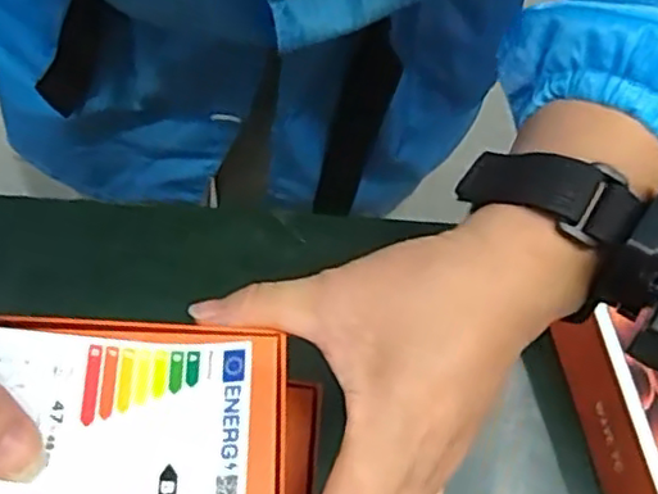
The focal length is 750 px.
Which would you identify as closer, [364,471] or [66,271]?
[364,471]

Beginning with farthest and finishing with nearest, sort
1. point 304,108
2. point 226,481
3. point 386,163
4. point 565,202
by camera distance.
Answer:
point 386,163, point 304,108, point 565,202, point 226,481

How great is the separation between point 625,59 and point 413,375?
12.9cm

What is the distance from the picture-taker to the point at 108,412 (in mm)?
214

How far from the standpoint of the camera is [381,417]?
23.2 cm

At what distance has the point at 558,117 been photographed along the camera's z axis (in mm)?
283

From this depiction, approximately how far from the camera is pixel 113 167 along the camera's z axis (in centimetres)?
64.2

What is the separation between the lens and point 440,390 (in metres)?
0.243

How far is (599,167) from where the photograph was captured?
0.262 metres

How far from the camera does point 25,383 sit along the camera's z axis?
0.690ft

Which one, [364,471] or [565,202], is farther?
[565,202]

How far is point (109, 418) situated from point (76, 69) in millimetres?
348

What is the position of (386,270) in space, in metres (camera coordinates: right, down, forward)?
(0.019, 0.008, 0.261)

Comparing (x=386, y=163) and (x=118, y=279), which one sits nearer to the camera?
(x=118, y=279)

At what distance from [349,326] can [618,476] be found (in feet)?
0.734

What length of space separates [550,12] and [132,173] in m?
0.438

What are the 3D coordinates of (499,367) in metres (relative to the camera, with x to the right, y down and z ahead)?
(0.057, 0.041, 0.261)

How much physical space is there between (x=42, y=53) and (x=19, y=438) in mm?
376

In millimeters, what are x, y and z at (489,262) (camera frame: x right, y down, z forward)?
(53, 5, 257)

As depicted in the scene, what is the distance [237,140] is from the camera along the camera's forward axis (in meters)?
0.529

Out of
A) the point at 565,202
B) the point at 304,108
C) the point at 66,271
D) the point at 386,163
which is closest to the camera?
the point at 565,202

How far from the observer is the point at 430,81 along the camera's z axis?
50.8 centimetres

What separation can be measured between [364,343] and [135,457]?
8.2cm
